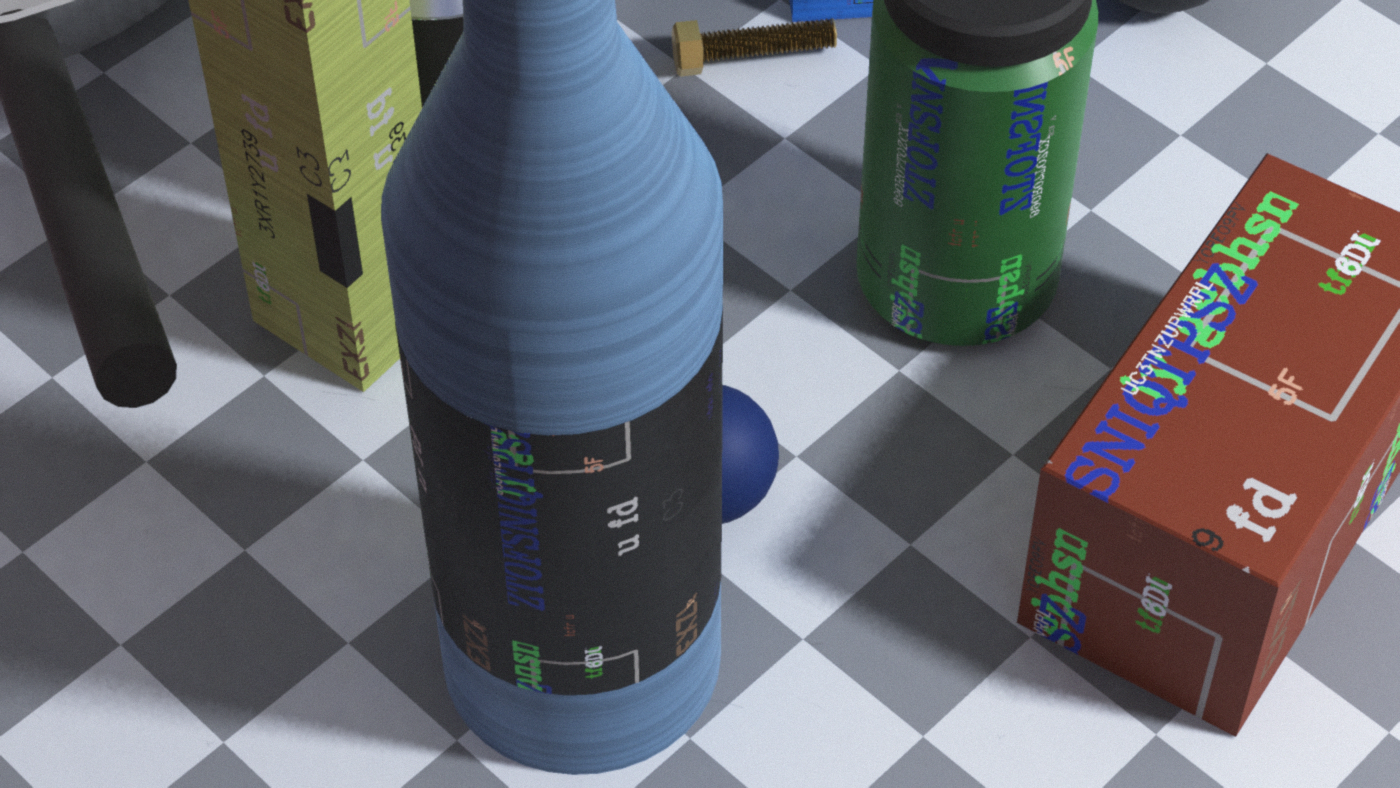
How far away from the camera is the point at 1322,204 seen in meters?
0.775

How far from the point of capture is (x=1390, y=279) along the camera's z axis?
75.9 cm

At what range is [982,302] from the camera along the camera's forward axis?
0.816m

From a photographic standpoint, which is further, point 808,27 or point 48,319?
point 808,27

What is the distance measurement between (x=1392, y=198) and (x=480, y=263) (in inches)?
15.04

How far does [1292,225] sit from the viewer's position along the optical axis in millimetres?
771

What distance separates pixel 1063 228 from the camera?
2.679 feet

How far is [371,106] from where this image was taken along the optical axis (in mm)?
753

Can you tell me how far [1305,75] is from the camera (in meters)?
0.907

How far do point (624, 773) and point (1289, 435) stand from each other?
7.70 inches

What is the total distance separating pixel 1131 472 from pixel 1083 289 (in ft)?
0.468

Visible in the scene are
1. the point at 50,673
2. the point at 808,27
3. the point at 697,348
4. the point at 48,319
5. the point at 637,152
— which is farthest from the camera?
the point at 808,27

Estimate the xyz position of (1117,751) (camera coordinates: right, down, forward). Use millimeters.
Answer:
(112, 96, 753)

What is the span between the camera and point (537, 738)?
29.04 inches

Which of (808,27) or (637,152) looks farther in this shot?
(808,27)

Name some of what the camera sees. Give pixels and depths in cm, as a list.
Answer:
- box [1229, 452]: 72.3 cm

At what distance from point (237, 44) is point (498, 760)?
7.93 inches

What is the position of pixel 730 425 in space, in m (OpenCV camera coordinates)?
(0.008, 0.009, 0.773)
